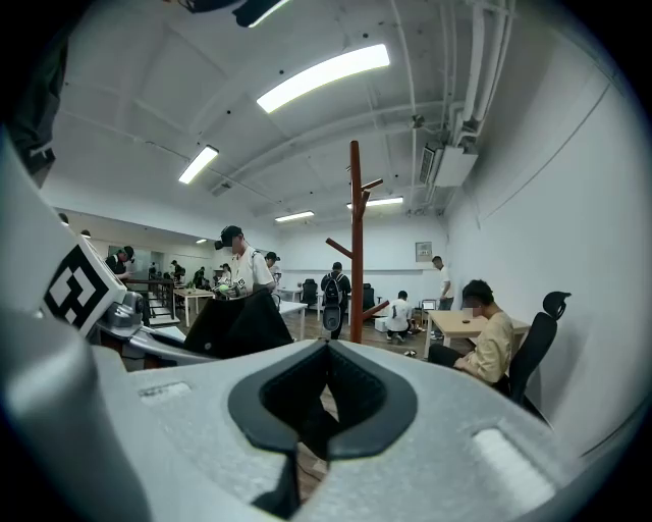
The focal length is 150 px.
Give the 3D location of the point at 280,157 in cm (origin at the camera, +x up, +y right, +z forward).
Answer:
(196.9, -88.4, 253.4)

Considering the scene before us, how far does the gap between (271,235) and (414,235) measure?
4681 mm

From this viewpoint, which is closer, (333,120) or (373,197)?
(333,120)

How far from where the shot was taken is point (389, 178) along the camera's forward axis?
3.103 metres

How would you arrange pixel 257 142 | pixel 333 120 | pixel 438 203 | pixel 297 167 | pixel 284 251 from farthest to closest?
pixel 284 251
pixel 438 203
pixel 297 167
pixel 257 142
pixel 333 120

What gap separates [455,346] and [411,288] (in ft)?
6.541

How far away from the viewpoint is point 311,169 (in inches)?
118.48

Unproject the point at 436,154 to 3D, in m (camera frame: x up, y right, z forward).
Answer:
(1.493, 1.523, 1.627)

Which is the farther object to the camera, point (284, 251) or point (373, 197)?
point (284, 251)

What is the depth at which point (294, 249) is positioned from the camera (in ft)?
18.384

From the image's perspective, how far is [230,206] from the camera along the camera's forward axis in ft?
13.179

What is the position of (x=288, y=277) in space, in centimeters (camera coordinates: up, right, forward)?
(-61.6, -144.2, 565.0)

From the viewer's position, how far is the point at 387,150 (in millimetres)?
2288

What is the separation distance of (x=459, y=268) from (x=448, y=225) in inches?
49.90

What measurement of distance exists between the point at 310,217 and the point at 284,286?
107.75 inches

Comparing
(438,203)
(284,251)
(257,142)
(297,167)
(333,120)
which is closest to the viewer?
(333,120)

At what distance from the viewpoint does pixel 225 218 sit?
3.903 metres

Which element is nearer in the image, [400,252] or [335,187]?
[335,187]

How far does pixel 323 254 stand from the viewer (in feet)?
16.811

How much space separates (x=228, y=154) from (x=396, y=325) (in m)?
4.670

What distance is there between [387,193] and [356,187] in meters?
3.699

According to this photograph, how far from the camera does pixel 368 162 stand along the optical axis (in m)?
2.717

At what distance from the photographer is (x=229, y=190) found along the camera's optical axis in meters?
3.549
